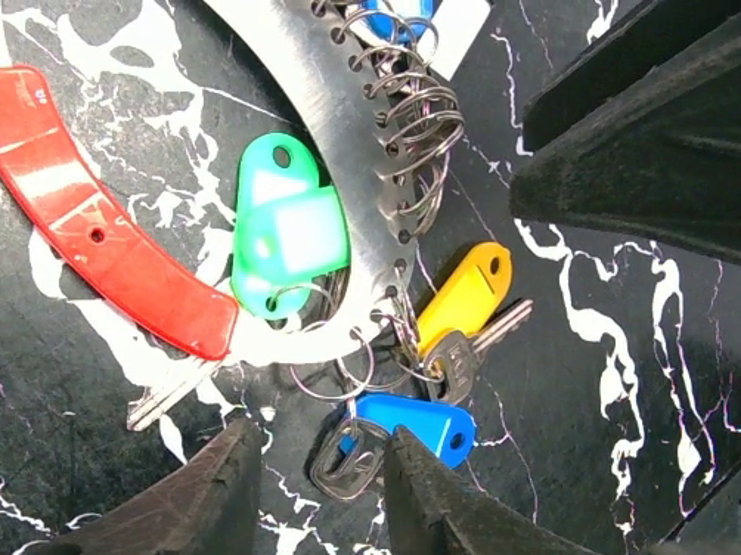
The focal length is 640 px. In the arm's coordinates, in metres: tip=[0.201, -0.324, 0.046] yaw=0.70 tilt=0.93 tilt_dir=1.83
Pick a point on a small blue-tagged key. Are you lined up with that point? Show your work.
Small blue-tagged key: at (439, 421)
Going straight down, the gripper lands at: (267, 418)
Error right in the picture ≈ 0.054 m
Error up in the picture ≈ -0.004 m
Picture right, in the arm's axes = (cos(yaw), sin(yaw)) = (cos(0.70), sin(0.70)) = (0.765, 0.644)
Picture up, in the arm's axes = (-sin(yaw), cos(yaw)) = (-0.644, 0.765)
Move = error right × picture right + error up × picture up = 0.054 × (0.765, 0.644) + (-0.004) × (-0.644, 0.765) = (0.044, 0.032) m
New position = tip + move = (0.201, -0.324) + (0.044, 0.032) = (0.245, -0.292) m
Distance to move = √(0.044² + 0.032²) = 0.054 m
Lined up (within 0.02 m)? 0.054 ≥ 0.02, so no
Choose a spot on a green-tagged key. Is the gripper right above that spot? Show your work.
Green-tagged key: at (278, 173)
Going straight down, the gripper lands at: (267, 418)
Error right in the picture ≈ 0.001 m
Error up in the picture ≈ 0.066 m
Picture right, in the arm's axes = (cos(yaw), sin(yaw)) = (cos(0.70), sin(0.70)) = (0.765, 0.644)
Picture up, in the arm's axes = (-sin(yaw), cos(yaw)) = (-0.644, 0.765)
Move = error right × picture right + error up × picture up = 0.001 × (0.765, 0.644) + 0.066 × (-0.644, 0.765) = (-0.042, 0.051) m
New position = tip + move = (0.201, -0.324) + (-0.042, 0.051) = (0.159, -0.273) m
Distance to move = √((-0.042)² + 0.051²) = 0.066 m
Lined up (within 0.02 m)? 0.066 ≥ 0.02, so no
